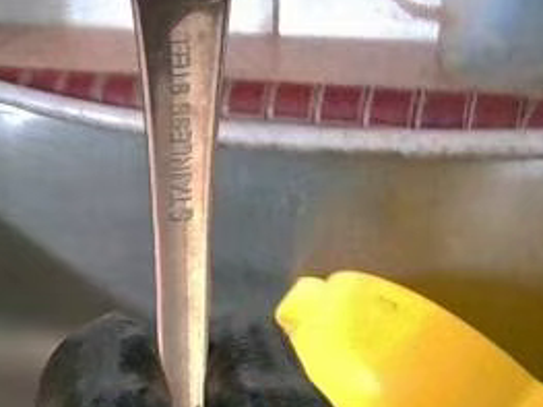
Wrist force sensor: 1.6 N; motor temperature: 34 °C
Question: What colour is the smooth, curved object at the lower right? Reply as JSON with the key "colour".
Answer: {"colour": "yellow"}

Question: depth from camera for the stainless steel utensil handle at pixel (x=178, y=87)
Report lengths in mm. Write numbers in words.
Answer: ninety-eight millimetres

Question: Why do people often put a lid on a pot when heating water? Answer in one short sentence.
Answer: A lid keeps heat in, so the water boils sooner.

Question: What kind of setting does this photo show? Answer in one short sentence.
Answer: It shows what looks like the inside of a sink or basin, with a row of red tiles behind its rim.

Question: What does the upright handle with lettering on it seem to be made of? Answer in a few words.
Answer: Stainless steel

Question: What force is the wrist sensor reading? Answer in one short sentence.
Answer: The wrist force sensor reads 1.6 N.

